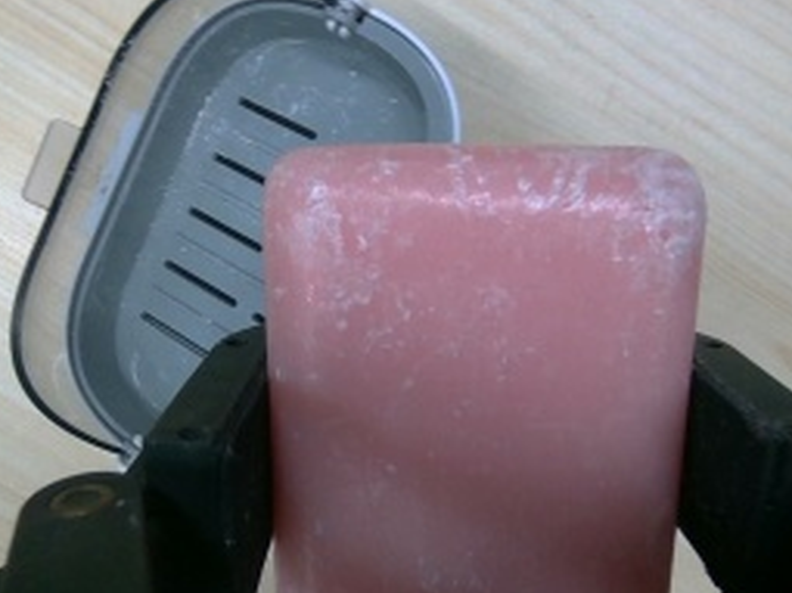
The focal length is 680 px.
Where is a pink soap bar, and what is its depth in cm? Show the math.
Position in the image: (486, 268)
Edges: (274, 425), (681, 425)
Size in the image = 681 − 274 = 407 px
Physical size ≈ 4.9 cm
Depth = focal length × physical size ÷ size in the image = 680 × 4.9 ÷ 407 = 8.2 cm
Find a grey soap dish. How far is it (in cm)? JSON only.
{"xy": [262, 69], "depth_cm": 17.9}
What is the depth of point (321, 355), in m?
0.078
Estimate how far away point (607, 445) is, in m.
0.078
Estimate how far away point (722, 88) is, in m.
0.201
